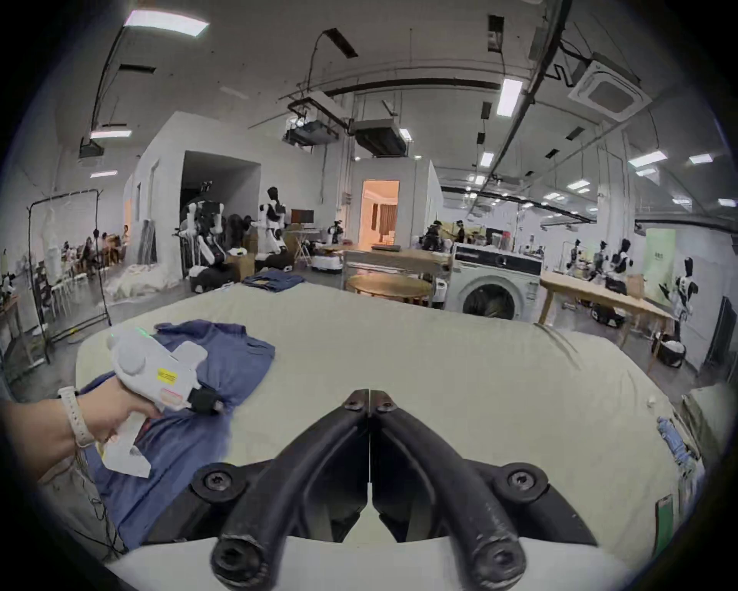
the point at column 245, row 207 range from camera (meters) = 4.39
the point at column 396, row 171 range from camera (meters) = 5.60
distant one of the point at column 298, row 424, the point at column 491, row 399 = point at column 491, row 399
